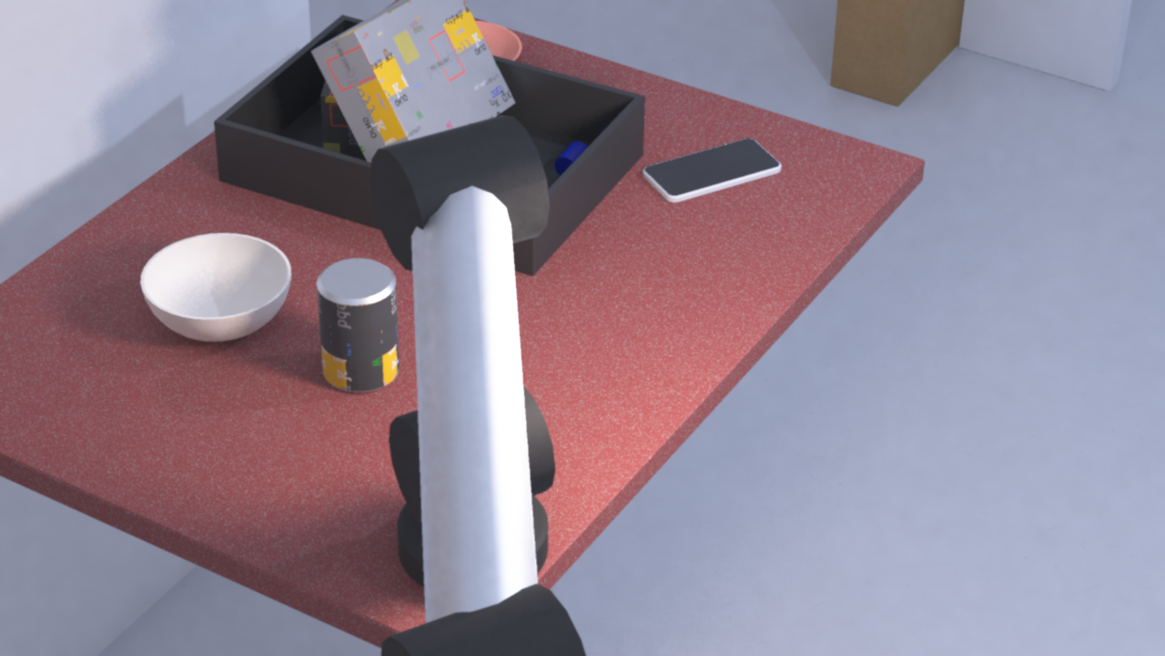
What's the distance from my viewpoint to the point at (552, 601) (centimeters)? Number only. 158
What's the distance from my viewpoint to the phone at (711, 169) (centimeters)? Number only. 259
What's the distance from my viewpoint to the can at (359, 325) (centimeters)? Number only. 223
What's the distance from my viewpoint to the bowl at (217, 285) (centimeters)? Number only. 241
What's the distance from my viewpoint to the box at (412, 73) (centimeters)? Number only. 251
